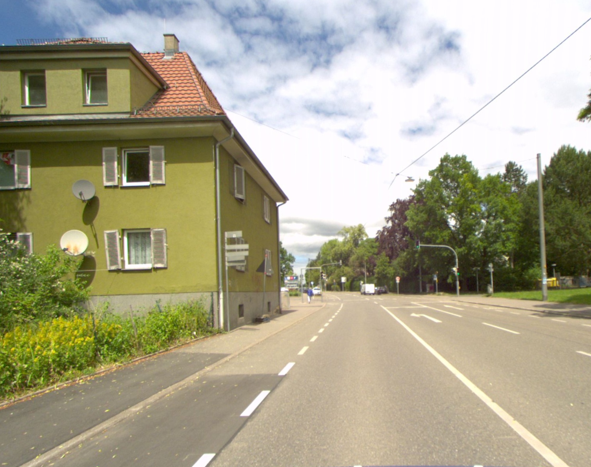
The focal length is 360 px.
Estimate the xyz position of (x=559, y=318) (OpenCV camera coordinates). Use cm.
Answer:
(1142, 355, 1333)

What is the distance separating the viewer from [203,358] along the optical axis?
28.9 feet

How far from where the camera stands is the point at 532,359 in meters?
6.37

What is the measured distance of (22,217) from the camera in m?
13.7

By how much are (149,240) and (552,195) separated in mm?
38294

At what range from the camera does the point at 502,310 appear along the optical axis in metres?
18.5

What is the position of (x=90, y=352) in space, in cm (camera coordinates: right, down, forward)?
(-374, 227, 720)

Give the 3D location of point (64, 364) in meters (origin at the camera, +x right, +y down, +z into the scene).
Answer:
(-3.83, 2.27, 6.58)

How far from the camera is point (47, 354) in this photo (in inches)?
254

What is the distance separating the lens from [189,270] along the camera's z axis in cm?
1243

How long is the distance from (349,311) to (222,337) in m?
12.3

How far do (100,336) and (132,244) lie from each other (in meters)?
5.94

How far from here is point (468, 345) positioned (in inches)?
330

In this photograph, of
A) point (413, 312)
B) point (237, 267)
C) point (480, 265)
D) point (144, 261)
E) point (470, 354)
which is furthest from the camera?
point (480, 265)

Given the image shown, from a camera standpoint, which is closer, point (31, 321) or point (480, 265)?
point (31, 321)

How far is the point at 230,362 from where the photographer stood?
8246 millimetres

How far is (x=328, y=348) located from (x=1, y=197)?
1201 centimetres

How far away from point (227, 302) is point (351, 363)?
6.60 meters

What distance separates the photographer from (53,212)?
533 inches

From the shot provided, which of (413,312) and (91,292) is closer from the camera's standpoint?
(91,292)

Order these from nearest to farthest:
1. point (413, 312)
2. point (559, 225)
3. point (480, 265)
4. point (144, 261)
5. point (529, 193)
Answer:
point (144, 261) → point (413, 312) → point (559, 225) → point (529, 193) → point (480, 265)

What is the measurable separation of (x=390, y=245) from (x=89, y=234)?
6534 centimetres

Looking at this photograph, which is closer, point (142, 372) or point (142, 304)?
point (142, 372)
